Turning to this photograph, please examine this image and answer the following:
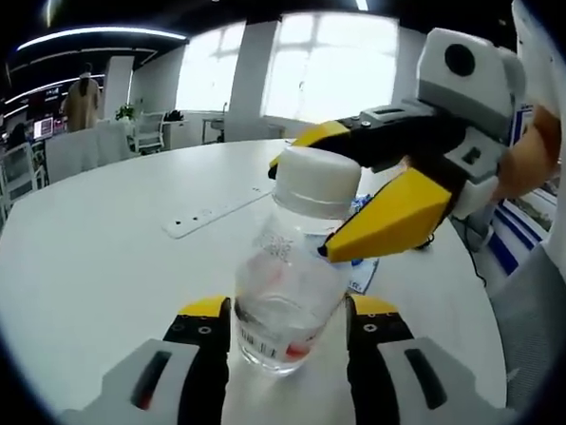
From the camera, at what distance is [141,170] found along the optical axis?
51.9 centimetres

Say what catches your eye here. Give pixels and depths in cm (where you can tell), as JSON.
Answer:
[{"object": "white cap", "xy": [316, 179], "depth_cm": 6.5}, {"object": "white desk", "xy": [93, 269]}, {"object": "power strip", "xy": [212, 212], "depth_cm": 36.5}, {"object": "clear plastic bottle", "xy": [288, 288]}]

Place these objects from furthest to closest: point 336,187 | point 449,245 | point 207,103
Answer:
1. point 207,103
2. point 449,245
3. point 336,187

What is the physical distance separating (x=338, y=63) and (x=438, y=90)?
269.4 cm

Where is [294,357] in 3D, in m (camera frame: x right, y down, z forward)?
(0.006, 0.083, 0.093)

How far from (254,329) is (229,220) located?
27.9 cm

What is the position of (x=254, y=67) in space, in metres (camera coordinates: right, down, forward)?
(-0.456, -2.196, 2.427)

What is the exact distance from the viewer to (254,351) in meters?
0.10

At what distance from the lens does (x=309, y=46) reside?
2.03 m

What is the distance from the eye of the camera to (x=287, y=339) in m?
0.08

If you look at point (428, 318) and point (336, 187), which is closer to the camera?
point (336, 187)

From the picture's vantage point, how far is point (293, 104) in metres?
2.46

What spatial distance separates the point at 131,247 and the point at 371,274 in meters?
0.35

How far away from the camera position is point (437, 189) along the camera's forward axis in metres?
0.06

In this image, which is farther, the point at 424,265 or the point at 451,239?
the point at 451,239

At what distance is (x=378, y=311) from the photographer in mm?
82

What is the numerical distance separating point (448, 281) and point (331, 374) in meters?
0.29

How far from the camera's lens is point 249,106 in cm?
270.1
